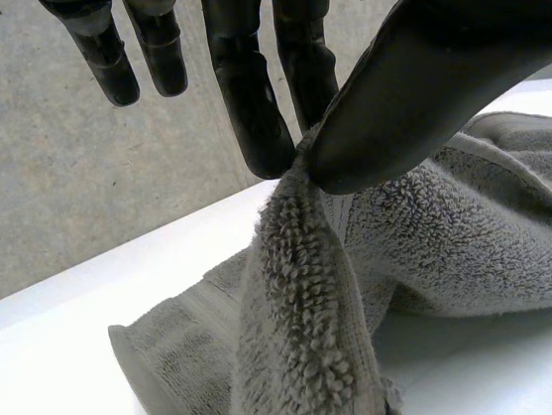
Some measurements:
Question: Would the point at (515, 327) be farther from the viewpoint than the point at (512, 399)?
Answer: Yes.

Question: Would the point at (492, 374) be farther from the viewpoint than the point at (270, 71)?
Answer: No.

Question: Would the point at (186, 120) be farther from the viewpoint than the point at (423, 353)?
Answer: Yes.

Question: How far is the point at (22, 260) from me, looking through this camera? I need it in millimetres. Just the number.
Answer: 611

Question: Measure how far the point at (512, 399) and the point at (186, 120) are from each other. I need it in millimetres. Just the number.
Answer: 606

